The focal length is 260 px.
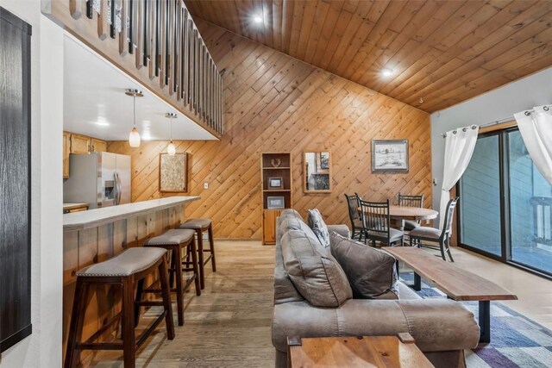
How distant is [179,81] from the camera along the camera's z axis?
10.0 ft

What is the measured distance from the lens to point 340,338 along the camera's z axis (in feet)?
3.99

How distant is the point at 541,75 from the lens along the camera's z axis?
127 inches

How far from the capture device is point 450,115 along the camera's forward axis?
16.3ft

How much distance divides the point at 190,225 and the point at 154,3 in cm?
233

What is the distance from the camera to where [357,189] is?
5.54 meters

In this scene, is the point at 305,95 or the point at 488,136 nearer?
the point at 488,136

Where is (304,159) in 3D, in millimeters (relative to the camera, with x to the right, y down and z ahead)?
(588, -507, 5531)

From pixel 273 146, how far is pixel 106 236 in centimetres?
387

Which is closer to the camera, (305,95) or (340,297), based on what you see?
(340,297)

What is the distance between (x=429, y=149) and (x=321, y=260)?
5174mm

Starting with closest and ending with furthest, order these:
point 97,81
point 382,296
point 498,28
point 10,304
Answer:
point 10,304 < point 382,296 < point 97,81 < point 498,28

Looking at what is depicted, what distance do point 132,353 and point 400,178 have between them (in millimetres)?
5380

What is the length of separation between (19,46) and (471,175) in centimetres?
583

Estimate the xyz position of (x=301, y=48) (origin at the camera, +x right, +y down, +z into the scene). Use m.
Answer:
(0.49, -2.60, 5.07)

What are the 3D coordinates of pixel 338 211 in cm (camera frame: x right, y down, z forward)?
(131, 58, 554)

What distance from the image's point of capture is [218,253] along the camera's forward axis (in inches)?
182

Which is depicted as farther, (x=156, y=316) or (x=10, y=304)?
(x=156, y=316)

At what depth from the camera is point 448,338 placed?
128 cm

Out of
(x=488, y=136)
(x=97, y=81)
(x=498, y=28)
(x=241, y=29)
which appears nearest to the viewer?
(x=97, y=81)

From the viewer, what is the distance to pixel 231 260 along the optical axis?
4207 mm

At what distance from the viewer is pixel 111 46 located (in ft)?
5.93

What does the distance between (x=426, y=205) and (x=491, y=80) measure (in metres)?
2.61
